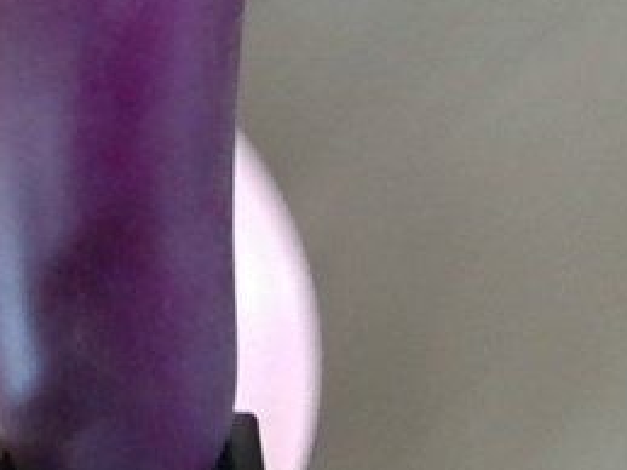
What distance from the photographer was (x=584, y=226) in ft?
0.894

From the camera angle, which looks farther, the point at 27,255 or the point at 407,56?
the point at 407,56

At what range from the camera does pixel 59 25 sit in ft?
0.323

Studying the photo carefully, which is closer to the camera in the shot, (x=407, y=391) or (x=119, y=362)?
(x=119, y=362)

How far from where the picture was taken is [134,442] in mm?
125

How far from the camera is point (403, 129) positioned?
241mm

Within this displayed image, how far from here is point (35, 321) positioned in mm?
116

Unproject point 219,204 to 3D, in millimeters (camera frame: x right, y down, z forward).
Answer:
(-12, -4, 121)

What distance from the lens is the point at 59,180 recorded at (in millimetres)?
107

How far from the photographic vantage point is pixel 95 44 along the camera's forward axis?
99 mm

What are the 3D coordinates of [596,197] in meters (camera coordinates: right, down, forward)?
(0.077, -0.011, 0.271)

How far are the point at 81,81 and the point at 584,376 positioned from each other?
0.222 metres

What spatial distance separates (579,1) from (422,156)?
58 mm

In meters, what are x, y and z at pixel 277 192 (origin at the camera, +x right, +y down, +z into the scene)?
(-0.009, -0.011, 0.234)

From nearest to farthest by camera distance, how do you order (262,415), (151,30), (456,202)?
(151,30)
(262,415)
(456,202)

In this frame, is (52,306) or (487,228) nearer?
(52,306)

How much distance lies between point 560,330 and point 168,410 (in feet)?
0.589

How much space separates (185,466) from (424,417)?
0.498 ft

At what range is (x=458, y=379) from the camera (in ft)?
0.897

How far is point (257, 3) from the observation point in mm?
216

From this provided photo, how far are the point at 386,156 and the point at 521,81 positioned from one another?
4.1 cm

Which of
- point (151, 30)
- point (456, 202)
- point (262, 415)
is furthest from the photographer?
point (456, 202)
